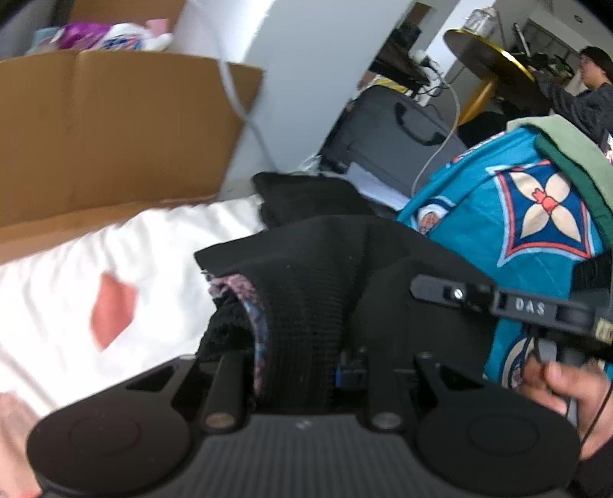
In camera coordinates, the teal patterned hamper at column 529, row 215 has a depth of 31 centimetres.
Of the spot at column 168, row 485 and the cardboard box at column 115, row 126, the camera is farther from the cardboard box at column 115, row 126.
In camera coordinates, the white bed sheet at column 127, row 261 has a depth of 26 centimetres.
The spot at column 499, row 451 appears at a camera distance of 4 centimetres.
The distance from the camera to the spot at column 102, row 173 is 28 centimetres.
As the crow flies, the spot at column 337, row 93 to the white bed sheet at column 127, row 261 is 41 centimetres.
